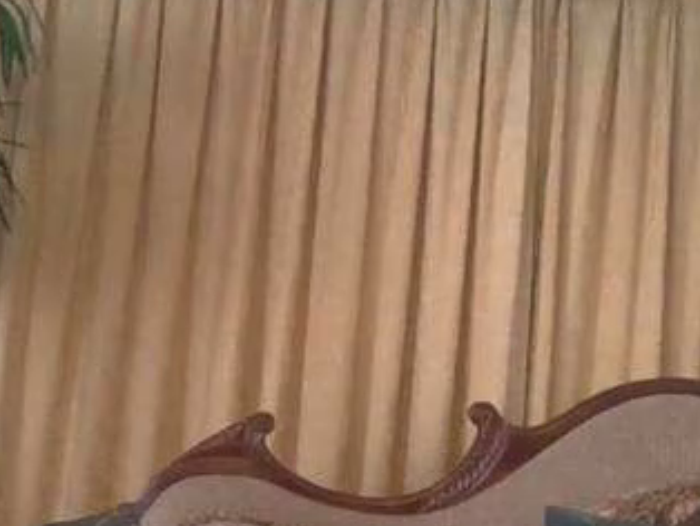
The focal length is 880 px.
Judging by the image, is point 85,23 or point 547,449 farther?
point 85,23

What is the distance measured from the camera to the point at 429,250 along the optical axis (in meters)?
2.785

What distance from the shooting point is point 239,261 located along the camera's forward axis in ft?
9.044

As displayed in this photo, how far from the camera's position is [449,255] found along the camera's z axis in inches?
109.58

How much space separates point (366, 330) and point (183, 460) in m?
0.822

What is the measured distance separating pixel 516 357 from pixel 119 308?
1.254m

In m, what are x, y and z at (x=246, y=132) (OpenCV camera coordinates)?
(-0.332, -0.412, 2.815)

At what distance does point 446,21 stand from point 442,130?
0.362 metres

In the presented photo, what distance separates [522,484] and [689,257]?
1105 millimetres

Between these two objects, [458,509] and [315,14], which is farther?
[315,14]

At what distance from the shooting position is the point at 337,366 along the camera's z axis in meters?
2.737

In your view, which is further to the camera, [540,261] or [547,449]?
[540,261]

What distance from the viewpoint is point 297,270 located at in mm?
2782

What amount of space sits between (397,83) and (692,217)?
103.8 cm

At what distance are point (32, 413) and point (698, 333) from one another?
2.125 metres

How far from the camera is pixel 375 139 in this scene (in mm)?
2855

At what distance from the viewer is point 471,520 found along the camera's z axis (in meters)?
2.158

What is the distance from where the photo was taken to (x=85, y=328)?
106.90 inches

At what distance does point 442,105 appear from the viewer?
2851 mm

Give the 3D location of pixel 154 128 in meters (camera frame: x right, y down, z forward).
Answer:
(-0.622, -0.427, 2.795)

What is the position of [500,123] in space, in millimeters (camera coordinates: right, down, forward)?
(470, -436, 2840)
